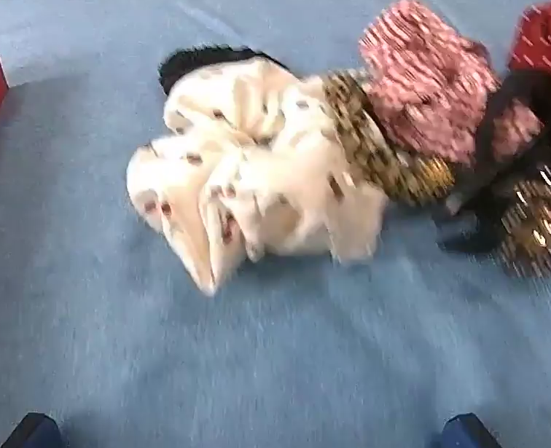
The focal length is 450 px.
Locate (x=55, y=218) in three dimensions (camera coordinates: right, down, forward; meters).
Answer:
(-0.079, -0.004, 0.150)

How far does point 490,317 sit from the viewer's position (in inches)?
4.92

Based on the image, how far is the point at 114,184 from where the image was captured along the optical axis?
0.161 meters

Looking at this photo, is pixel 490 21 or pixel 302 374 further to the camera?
pixel 490 21

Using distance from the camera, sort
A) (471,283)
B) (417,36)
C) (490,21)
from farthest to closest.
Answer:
1. (490,21)
2. (417,36)
3. (471,283)

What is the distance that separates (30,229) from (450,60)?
0.576ft

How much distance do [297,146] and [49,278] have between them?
0.292 ft

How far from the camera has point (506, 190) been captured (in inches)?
4.83

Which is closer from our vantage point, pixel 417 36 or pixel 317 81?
pixel 317 81

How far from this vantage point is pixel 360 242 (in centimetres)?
13.1

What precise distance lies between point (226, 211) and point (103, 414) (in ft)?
0.202

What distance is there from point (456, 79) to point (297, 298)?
0.105m

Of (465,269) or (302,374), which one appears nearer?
(302,374)

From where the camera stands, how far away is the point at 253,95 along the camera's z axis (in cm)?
14.7

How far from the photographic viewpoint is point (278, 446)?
0.324ft

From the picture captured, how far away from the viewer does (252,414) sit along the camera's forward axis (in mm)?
105

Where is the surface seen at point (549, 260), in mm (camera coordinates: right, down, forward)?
(89, 9, 126)

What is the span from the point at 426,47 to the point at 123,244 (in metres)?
0.143

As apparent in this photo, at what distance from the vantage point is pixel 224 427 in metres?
0.102

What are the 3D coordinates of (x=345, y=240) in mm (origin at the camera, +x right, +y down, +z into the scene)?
(20, 4, 127)

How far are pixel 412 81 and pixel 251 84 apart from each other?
0.060m

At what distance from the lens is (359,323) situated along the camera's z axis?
0.124 m

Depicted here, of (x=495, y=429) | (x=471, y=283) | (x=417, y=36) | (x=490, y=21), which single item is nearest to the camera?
(x=495, y=429)
